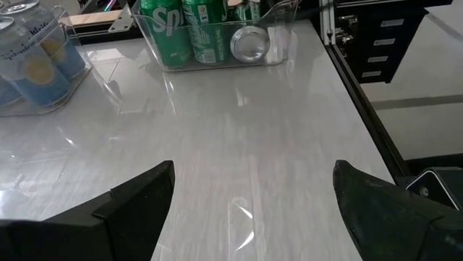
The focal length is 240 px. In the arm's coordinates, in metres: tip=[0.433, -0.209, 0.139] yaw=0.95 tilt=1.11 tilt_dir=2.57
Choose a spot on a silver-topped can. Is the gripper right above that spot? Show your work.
Silver-topped can: at (31, 14)
Spot straight below the gripper: (261, 260)
Error right in the picture ≈ -0.313 m
Error up in the picture ≈ 0.301 m
Picture right, in the arm's axes = (cos(yaw), sin(yaw)) = (cos(0.95), sin(0.95)) = (0.582, 0.813)
Picture up, in the arm's axes = (-sin(yaw), cos(yaw)) = (-0.813, 0.582)
Move = error right × picture right + error up × picture up = -0.313 × (0.582, 0.813) + 0.301 × (-0.813, 0.582) = (-0.427, -0.079) m
New position = tip + move = (0.433, -0.209) + (-0.427, -0.079) = (0.006, -0.288) m
Distance to move = √((-0.427)² + (-0.079)²) = 0.434 m
Lined up (within 0.02 m)? 0.434 ≥ 0.02, so no
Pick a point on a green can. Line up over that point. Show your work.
Green can: at (169, 35)
Spot straight below the gripper: (261, 260)
Error right in the picture ≈ -0.116 m
Error up in the picture ≈ 0.296 m
Picture right, in the arm's axes = (cos(yaw), sin(yaw)) = (cos(0.95), sin(0.95)) = (0.582, 0.813)
Picture up, in the arm's axes = (-sin(yaw), cos(yaw)) = (-0.813, 0.582)
Move = error right × picture right + error up × picture up = -0.116 × (0.582, 0.813) + 0.296 × (-0.813, 0.582) = (-0.308, 0.078) m
New position = tip + move = (0.433, -0.209) + (-0.308, 0.078) = (0.125, -0.131) m
Distance to move = √((-0.308)² + 0.078²) = 0.318 m
Lined up already (within 0.02 m)? 0.318 ≥ 0.02, so no
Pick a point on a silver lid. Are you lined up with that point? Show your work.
Silver lid: at (249, 43)
Spot straight below the gripper: (261, 260)
Error right in the picture ≈ 0.007 m (measured in the arm's xy plane; from this camera angle, the point appears left of the landing spot)
Error up in the picture ≈ 0.296 m
Picture right, in the arm's axes = (cos(yaw), sin(yaw)) = (cos(0.95), sin(0.95)) = (0.582, 0.813)
Picture up, in the arm's axes = (-sin(yaw), cos(yaw)) = (-0.813, 0.582)
Move = error right × picture right + error up × picture up = 0.007 × (0.582, 0.813) + 0.296 × (-0.813, 0.582) = (-0.237, 0.178) m
New position = tip + move = (0.433, -0.209) + (-0.237, 0.178) = (0.196, -0.031) m
Distance to move = √((-0.237)² + 0.178²) = 0.296 m
Lined up (within 0.02 m)? 0.296 ≥ 0.02, so no
